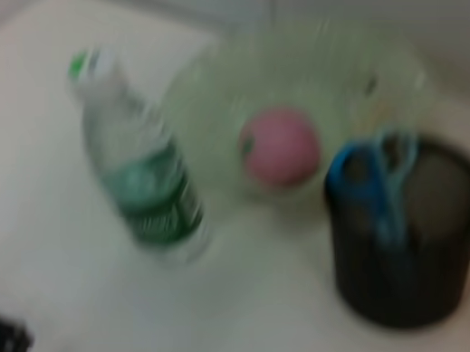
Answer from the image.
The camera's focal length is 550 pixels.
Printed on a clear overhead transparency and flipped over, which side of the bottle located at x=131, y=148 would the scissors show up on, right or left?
left
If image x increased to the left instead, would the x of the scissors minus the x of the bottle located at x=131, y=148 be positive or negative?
negative
